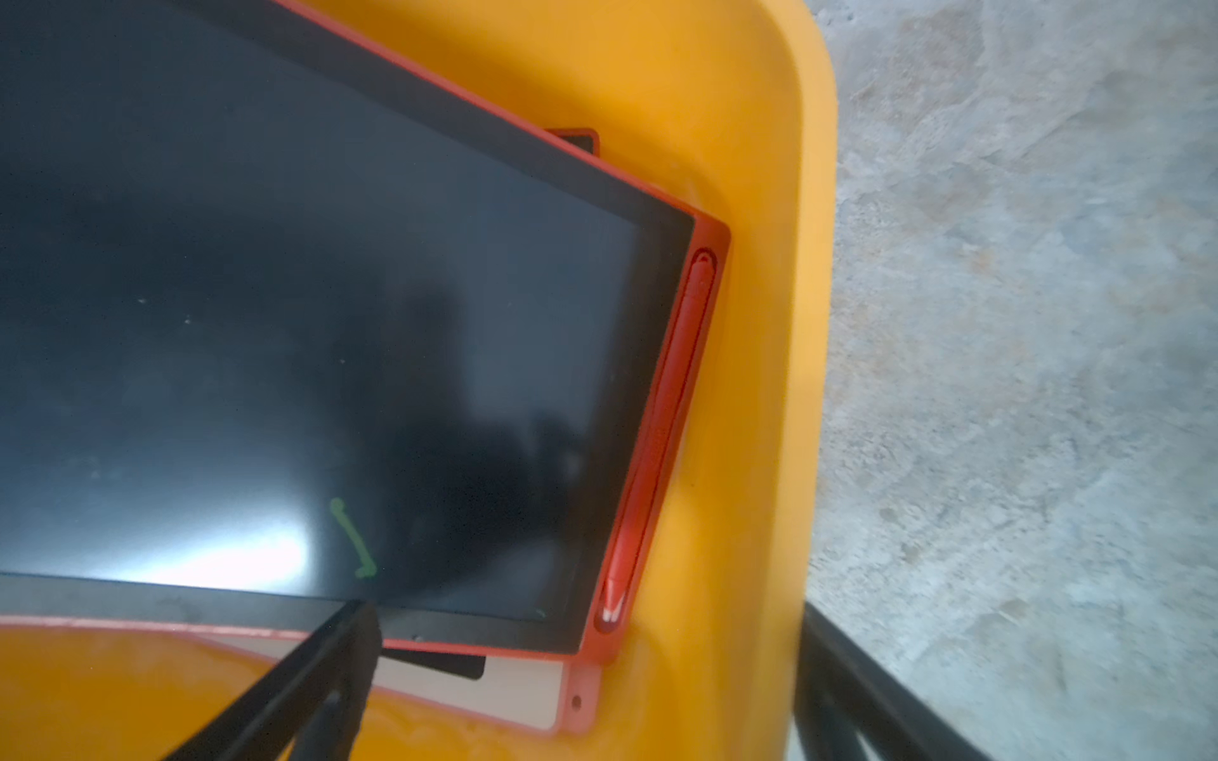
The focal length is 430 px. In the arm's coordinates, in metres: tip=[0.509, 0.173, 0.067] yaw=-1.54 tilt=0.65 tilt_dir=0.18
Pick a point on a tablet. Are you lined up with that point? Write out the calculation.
Tablet: at (357, 315)
Where the gripper would land if lowered straight down: (603, 577)
Gap right in the image ≈ -0.064 m
Gap up in the image ≈ 0.069 m
Image right, in the arm's axes = (cos(yaw), sin(yaw)) = (cos(-1.54), sin(-1.54)) = (0.031, -1.000)
Image up, in the arm's axes = (-sin(yaw), cos(yaw)) = (1.000, 0.031)
Move = gap right × image right + gap up × image up = -0.064 × (0.031, -1.000) + 0.069 × (1.000, 0.031) = (0.067, 0.066) m
New position = tip + move = (0.509, 0.173) + (0.067, 0.066) = (0.576, 0.239) m
Length of the move = √(0.067² + 0.066²) = 0.094 m
Lined up (within 0.02 m)? 0.094 ≥ 0.02, so no
